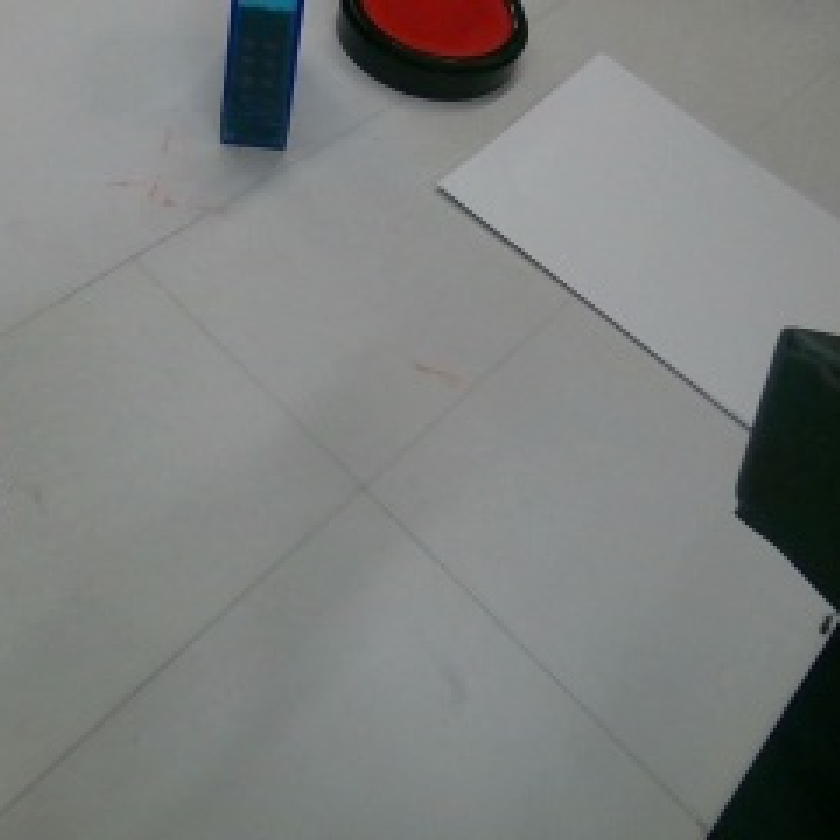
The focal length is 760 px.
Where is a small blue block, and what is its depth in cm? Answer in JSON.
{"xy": [260, 68], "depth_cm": 21.9}
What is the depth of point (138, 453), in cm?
18.4
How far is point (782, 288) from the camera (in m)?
0.245
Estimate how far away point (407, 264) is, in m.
0.226
